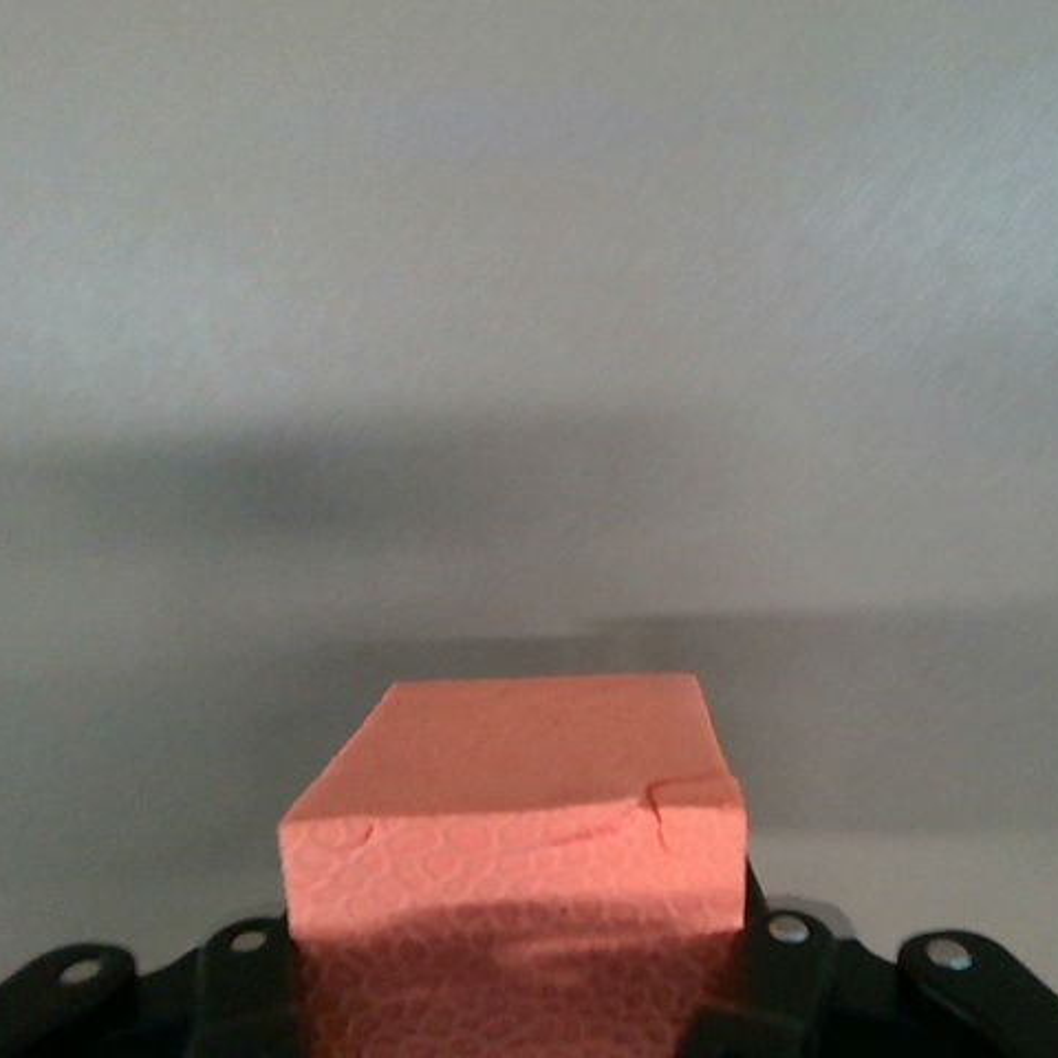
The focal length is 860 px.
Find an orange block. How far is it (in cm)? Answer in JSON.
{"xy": [516, 854], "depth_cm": 10.5}
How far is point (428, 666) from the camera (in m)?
0.227
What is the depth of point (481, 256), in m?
0.205
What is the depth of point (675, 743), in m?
0.127
